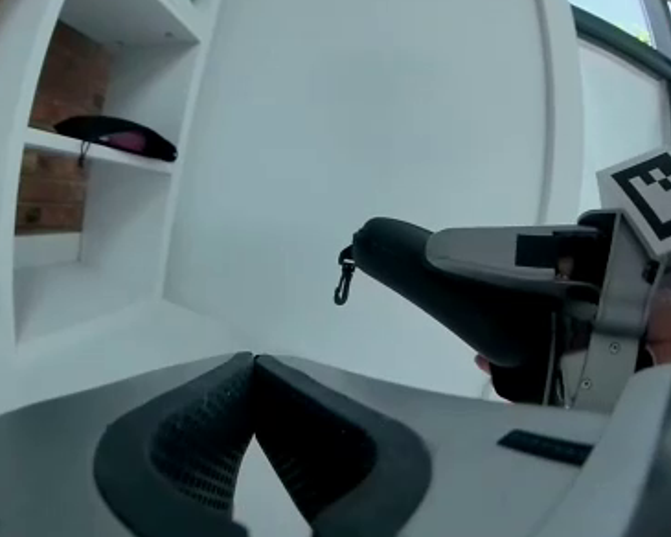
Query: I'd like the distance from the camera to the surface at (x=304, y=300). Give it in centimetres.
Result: ~60.6 centimeters.
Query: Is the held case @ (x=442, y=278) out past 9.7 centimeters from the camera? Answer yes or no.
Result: Yes.
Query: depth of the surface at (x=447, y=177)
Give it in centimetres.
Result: ~56.1 centimeters.
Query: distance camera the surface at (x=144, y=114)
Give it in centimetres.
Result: ~36.5 centimeters.
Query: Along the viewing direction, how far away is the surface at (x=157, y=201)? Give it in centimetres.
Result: ~39.3 centimeters.
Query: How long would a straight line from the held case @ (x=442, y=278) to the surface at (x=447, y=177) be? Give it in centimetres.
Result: ~44.7 centimeters.
